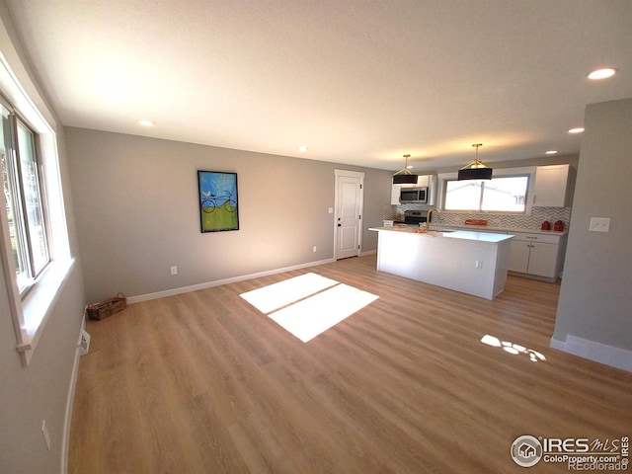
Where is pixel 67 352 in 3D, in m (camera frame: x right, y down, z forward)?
(-1.89, 0.87, 1.89)

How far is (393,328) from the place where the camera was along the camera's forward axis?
112 inches

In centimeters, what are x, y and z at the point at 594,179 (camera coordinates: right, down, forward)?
(248, -51, 221)

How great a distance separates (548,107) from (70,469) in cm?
432

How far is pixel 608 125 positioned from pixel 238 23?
120 inches

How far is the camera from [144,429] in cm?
161

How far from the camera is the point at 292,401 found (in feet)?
5.99

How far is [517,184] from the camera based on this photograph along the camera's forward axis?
5219 millimetres

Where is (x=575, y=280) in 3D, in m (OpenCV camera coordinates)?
(2.48, 0.42, 2.38)

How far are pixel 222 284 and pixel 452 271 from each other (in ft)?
12.6

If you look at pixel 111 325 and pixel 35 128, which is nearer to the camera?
pixel 35 128

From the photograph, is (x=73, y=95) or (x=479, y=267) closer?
(x=73, y=95)

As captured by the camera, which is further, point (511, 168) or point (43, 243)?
point (511, 168)

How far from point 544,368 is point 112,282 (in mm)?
4903

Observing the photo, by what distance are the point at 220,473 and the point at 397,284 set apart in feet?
11.7

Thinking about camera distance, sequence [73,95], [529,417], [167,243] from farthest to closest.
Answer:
[167,243]
[73,95]
[529,417]

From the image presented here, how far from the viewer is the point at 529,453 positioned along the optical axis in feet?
4.83

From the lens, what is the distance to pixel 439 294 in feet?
12.7

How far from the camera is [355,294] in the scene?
3840mm

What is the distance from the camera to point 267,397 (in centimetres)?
187

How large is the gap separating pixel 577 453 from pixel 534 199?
466cm

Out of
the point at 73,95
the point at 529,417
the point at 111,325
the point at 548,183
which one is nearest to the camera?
the point at 529,417

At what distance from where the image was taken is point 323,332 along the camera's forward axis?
276cm
